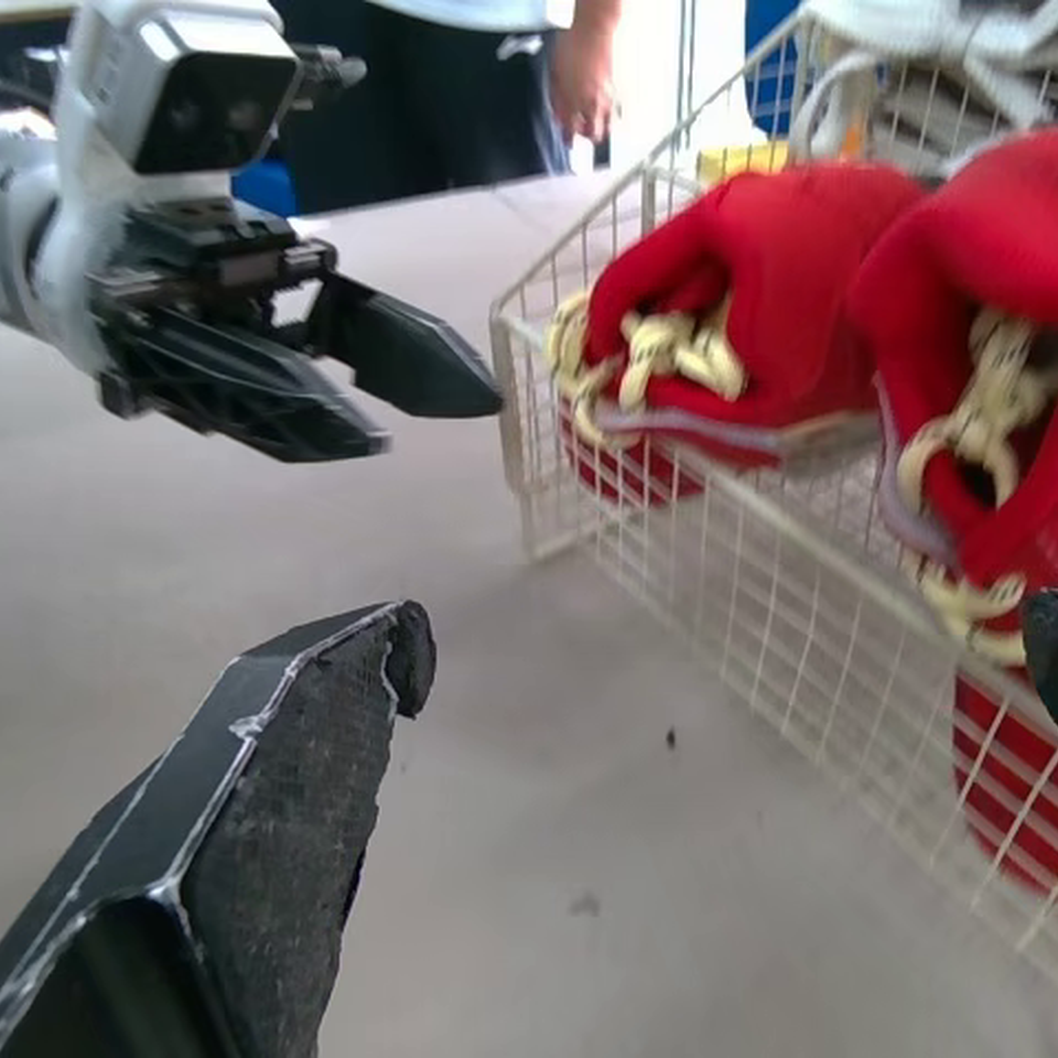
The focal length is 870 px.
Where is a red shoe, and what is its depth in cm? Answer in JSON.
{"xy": [708, 340], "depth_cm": 21.3}
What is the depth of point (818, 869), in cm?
25.4
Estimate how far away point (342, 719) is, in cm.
8.3
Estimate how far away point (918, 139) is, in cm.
30.1
